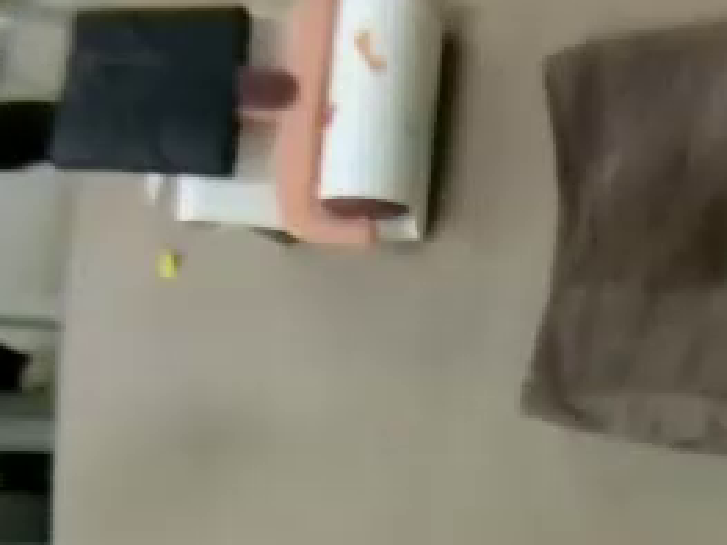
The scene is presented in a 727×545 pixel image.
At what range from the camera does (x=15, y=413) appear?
2.23 m

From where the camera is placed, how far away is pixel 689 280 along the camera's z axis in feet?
1.13

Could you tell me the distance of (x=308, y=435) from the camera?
53.3 centimetres

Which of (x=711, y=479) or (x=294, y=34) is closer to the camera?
(x=711, y=479)

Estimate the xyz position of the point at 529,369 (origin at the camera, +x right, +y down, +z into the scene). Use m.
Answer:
(0.066, 0.038, 0.397)

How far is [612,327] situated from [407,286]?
13.4 cm

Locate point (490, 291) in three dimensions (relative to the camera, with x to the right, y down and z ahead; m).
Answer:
(0.055, 0.008, 0.437)

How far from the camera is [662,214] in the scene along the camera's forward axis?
361mm

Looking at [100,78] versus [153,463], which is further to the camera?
[153,463]

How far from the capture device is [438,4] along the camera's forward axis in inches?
19.53

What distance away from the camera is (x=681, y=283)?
0.35 m

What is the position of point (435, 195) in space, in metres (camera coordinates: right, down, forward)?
(0.033, -0.037, 0.477)

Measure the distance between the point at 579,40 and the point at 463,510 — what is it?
210mm

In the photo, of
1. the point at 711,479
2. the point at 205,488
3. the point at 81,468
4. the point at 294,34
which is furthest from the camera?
the point at 81,468

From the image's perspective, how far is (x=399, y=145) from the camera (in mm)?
448

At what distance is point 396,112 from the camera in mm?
449

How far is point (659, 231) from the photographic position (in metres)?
0.36

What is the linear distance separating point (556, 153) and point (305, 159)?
11.3 cm

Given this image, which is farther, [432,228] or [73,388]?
[73,388]

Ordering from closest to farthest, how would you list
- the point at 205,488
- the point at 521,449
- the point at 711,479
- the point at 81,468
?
the point at 711,479 < the point at 521,449 < the point at 205,488 < the point at 81,468

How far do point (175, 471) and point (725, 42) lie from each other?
45.0cm

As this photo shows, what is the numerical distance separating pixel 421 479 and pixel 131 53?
235 mm

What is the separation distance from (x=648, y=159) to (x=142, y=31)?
0.754 ft
